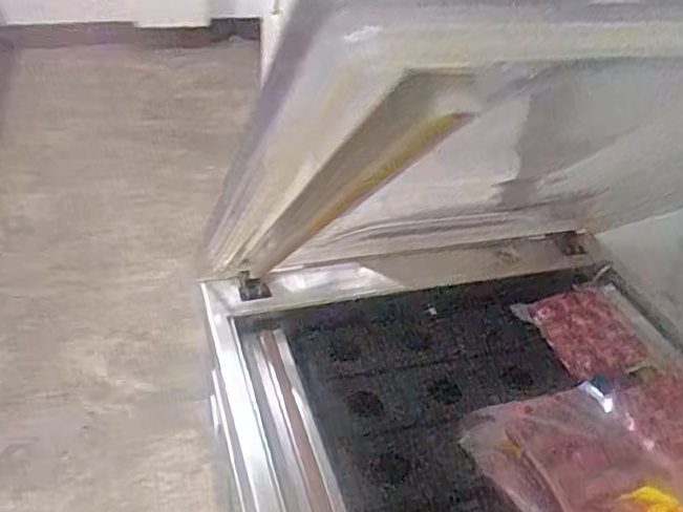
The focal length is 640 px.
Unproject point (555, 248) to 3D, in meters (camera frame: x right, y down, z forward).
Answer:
(0.303, -0.011, 0.900)

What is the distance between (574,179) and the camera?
0.819 meters

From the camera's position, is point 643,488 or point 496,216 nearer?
point 643,488

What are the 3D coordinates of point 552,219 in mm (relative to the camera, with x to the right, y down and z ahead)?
(287, -49, 865)

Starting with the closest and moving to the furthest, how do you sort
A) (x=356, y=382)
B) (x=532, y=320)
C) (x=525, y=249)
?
(x=356, y=382) → (x=532, y=320) → (x=525, y=249)

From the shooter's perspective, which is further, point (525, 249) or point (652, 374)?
point (525, 249)

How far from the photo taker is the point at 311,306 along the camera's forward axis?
781mm

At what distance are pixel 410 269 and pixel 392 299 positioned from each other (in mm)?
65

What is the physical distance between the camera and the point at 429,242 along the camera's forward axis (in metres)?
0.818

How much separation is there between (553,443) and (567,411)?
0.042 metres

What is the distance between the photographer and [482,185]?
0.783 m

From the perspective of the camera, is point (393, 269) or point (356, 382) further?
point (393, 269)

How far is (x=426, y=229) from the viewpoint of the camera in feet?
2.581

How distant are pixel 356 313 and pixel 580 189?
1.112 ft

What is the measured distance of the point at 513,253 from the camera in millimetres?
888

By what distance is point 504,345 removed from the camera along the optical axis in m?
0.774

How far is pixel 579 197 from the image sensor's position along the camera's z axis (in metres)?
0.846

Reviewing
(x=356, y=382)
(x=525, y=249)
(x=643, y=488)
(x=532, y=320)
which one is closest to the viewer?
(x=643, y=488)

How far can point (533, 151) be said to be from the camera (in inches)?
30.49

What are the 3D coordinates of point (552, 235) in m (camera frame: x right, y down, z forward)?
(0.293, -0.028, 0.882)

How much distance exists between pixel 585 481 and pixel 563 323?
10.61 inches

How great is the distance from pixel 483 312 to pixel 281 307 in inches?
10.14

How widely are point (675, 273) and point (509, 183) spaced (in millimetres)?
795
